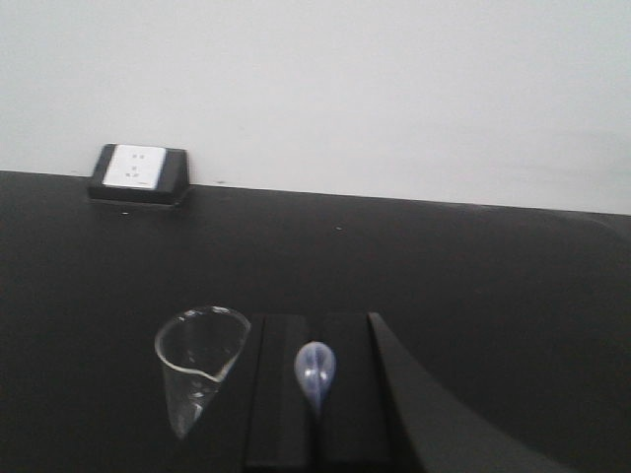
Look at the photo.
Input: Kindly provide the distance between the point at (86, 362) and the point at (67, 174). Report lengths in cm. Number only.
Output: 51.7
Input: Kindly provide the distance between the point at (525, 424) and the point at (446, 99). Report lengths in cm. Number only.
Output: 50.8
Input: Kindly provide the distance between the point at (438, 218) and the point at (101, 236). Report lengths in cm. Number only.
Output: 52.7
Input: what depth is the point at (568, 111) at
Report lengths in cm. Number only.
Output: 77.5
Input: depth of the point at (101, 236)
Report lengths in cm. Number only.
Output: 71.6
